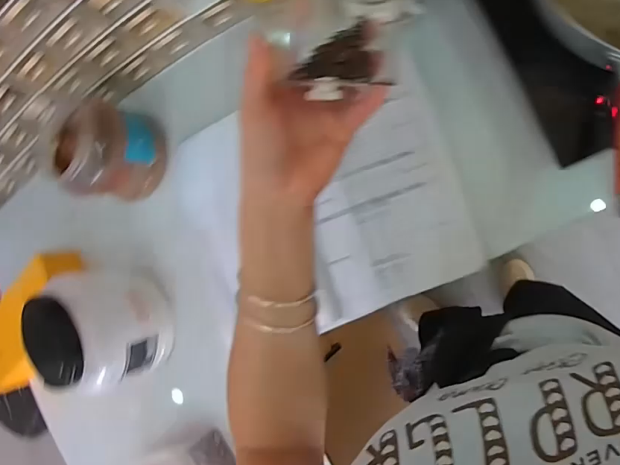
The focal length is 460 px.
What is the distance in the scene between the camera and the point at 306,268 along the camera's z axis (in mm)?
326

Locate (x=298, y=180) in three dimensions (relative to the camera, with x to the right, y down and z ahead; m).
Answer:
(-0.009, -0.036, 0.316)

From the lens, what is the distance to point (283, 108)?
315mm

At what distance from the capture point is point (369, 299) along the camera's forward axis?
0.561 metres

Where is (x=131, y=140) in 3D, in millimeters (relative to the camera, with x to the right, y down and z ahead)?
(-256, -122, 600)

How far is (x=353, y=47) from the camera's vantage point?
310 mm

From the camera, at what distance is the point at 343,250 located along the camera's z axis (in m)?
0.566

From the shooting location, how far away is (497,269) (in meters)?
1.232

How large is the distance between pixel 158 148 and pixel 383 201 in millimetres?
344

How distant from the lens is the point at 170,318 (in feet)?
2.185

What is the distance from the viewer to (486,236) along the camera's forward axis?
1.676 feet

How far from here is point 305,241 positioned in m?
0.324

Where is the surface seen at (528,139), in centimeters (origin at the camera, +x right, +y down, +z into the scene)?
(25.9, -11.4, 49.7)
